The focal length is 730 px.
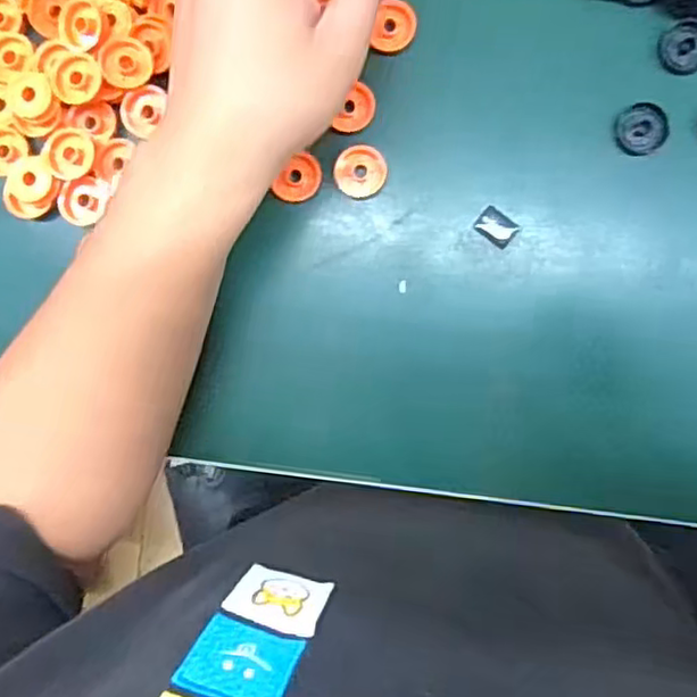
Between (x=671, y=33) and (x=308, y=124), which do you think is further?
(x=671, y=33)

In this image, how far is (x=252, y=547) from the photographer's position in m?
0.336

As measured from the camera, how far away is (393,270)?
38.0 cm

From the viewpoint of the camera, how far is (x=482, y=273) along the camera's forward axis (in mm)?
376

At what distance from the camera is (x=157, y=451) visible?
0.360 metres

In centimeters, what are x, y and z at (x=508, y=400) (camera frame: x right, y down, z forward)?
(8.2, 2.6, 37.4)

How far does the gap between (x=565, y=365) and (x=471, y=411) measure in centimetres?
5.3

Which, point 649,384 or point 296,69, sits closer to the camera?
point 296,69

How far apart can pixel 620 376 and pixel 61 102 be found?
0.312 m

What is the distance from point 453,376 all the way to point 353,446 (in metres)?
0.064

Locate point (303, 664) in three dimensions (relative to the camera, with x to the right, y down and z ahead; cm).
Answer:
(-1.6, 11.0, 26.0)

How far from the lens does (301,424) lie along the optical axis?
1.266 ft

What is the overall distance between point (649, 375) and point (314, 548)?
0.180 m

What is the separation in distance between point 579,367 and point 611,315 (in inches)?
1.20

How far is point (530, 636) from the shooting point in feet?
0.980

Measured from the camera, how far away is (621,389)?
0.358 m

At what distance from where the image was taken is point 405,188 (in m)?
0.377

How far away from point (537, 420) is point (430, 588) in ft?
0.341

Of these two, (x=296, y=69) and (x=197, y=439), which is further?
(x=197, y=439)

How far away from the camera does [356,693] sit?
0.253 m

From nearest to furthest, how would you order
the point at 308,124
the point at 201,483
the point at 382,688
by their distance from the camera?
the point at 382,688
the point at 308,124
the point at 201,483

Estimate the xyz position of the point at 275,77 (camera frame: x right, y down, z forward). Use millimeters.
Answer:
(-28, -104, 273)

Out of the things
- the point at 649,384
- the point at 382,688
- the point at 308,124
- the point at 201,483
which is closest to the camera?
the point at 382,688
